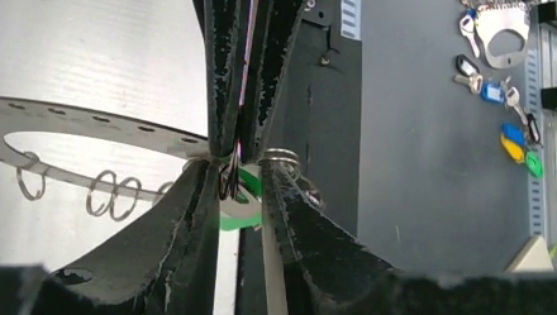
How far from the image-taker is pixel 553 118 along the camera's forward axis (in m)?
0.803

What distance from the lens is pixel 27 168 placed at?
33.0 centimetres

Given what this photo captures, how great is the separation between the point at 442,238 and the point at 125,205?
1.212 feet

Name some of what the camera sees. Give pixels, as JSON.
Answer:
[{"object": "keyring", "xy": [82, 129]}, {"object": "green-headed key", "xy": [248, 205]}]

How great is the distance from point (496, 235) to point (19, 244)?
54.8 cm

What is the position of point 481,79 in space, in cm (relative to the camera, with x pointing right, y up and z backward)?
(24.6, 9.7, -67.7)

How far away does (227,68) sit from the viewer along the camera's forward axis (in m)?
0.115

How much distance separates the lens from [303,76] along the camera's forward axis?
0.485 meters

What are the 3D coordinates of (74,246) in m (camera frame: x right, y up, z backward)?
(-0.131, -0.056, -0.349)

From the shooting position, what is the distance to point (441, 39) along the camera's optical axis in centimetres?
63.0

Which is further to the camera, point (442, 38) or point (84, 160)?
point (442, 38)

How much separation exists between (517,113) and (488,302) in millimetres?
761

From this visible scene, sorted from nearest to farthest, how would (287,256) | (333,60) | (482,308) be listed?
(482,308), (287,256), (333,60)

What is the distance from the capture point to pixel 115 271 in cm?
7.4

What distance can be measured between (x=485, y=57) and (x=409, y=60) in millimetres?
155

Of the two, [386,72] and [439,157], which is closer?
[386,72]

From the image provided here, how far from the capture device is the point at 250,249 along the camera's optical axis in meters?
0.441

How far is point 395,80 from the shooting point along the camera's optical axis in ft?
1.878
